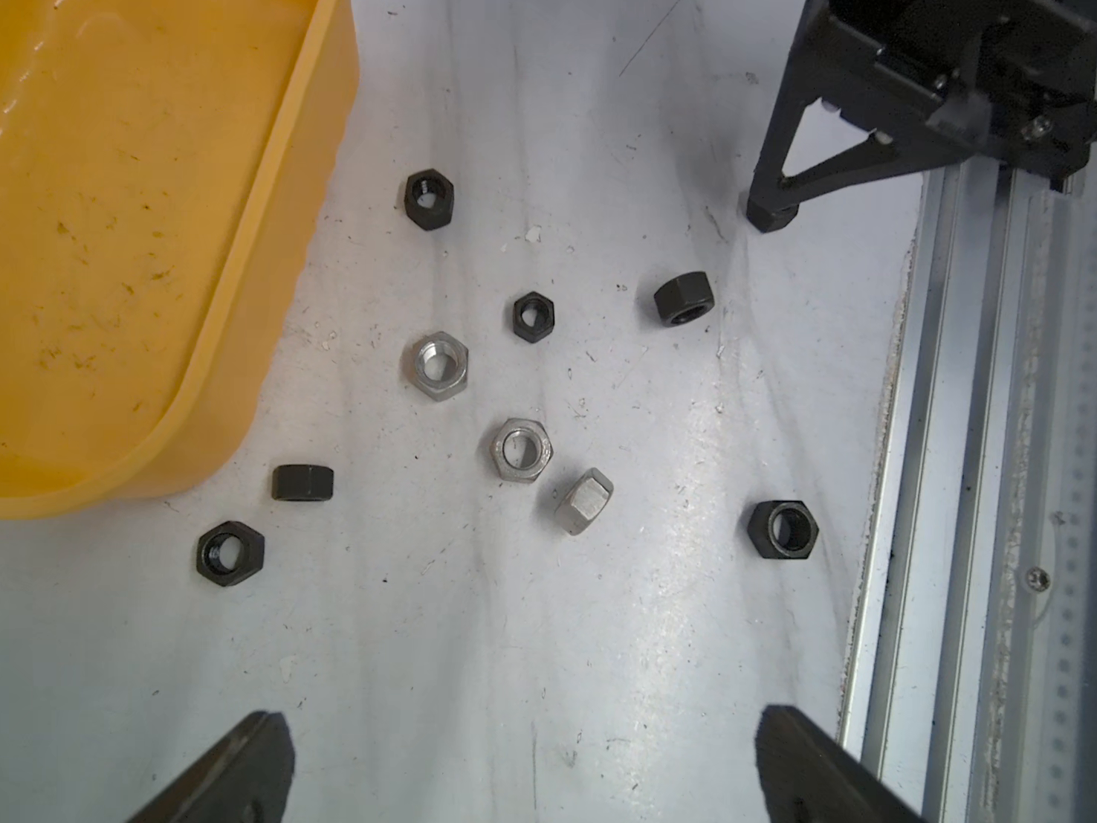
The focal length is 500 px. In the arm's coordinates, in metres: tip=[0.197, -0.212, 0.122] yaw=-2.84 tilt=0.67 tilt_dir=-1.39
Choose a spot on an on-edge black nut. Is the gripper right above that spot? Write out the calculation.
On-edge black nut: at (683, 299)
Spot straight below the gripper: (477, 631)
Gap right in the picture ≈ 0.085 m
Gap up in the picture ≈ 0.128 m
Picture right, in the arm's axes = (cos(yaw), sin(yaw)) = (cos(-2.84), sin(-2.84)) = (-0.955, -0.297)
Picture up, in the arm's axes = (-sin(yaw), cos(yaw)) = (0.297, -0.955)
Move = gap right × picture right + gap up × picture up = 0.085 × (-0.955, -0.297) + 0.128 × (0.297, -0.955) = (-0.043, -0.147) m
Target = tip + move = (0.197, -0.212) + (-0.043, -0.147) = (0.154, -0.359) m
Distance to move = √((-0.043)² + (-0.147)²) = 0.153 m
Lined up (within 0.02 m)? 0.153 ≥ 0.02, so no
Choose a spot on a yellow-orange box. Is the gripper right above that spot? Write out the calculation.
Yellow-orange box: at (40, 228)
Spot straight below the gripper: (477, 631)
Gap right in the picture ≈ -0.182 m
Gap up in the picture ≈ 0.152 m
Picture right, in the arm's axes = (cos(yaw), sin(yaw)) = (cos(-2.84), sin(-2.84)) = (-0.955, -0.297)
Picture up, in the arm's axes = (-sin(yaw), cos(yaw)) = (0.297, -0.955)
Move = gap right × picture right + gap up × picture up = -0.182 × (-0.955, -0.297) + 0.152 × (0.297, -0.955) = (0.219, -0.091) m
Target = tip + move = (0.197, -0.212) + (0.219, -0.091) = (0.416, -0.303) m
Distance to move = √(0.219² + (-0.091)²) = 0.237 m
Lined up (within 0.02 m)? 0.237 ≥ 0.02, so no
